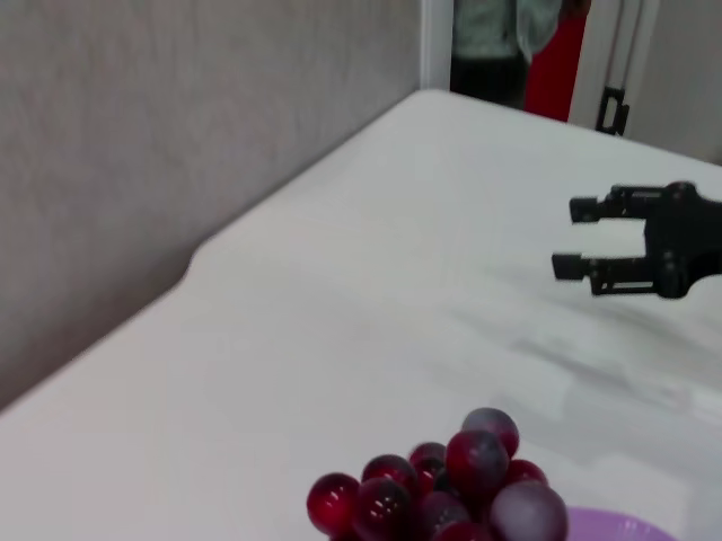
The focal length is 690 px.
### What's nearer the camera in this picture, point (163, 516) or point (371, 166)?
Point (163, 516)

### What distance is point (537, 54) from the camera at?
40.0 inches

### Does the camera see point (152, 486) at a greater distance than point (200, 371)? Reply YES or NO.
NO

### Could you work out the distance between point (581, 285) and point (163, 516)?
14.5 inches

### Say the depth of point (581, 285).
22.6 inches

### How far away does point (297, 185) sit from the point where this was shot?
28.1 inches

